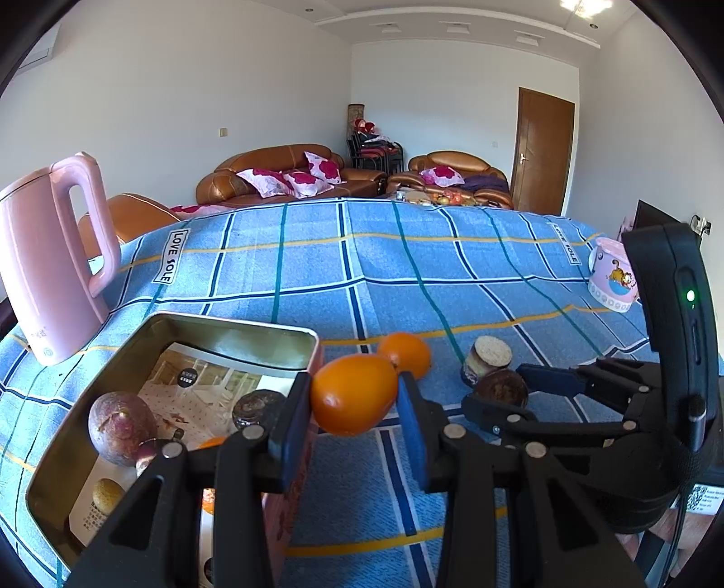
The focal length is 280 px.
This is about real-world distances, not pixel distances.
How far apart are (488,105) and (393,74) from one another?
1491 millimetres

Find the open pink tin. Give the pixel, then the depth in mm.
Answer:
(235, 327), 179 mm

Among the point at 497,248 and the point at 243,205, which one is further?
the point at 243,205

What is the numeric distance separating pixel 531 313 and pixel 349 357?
24.0cm

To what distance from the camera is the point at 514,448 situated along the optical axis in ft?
0.223

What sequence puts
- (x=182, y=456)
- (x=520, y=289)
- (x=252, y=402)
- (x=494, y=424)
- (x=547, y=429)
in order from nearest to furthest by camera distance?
(x=182, y=456)
(x=547, y=429)
(x=494, y=424)
(x=252, y=402)
(x=520, y=289)

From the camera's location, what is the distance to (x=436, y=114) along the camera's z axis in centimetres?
317.5

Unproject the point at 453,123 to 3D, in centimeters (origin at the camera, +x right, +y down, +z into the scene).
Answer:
(143.7, -269.5, 315.4)

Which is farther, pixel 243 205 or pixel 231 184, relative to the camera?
pixel 231 184

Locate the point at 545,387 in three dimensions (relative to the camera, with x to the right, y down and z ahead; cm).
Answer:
(13.7, 5.6, 15.7)

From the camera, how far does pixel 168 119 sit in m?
1.472

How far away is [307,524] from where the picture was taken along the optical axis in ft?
0.365

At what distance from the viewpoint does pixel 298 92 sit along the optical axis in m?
2.609

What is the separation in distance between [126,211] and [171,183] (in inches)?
53.15

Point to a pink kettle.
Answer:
[49,258]

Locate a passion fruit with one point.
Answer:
[120,425]

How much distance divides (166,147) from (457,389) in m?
2.551

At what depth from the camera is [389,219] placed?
1.184 feet

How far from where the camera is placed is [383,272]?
30.2 cm

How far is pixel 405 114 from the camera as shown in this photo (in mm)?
3355
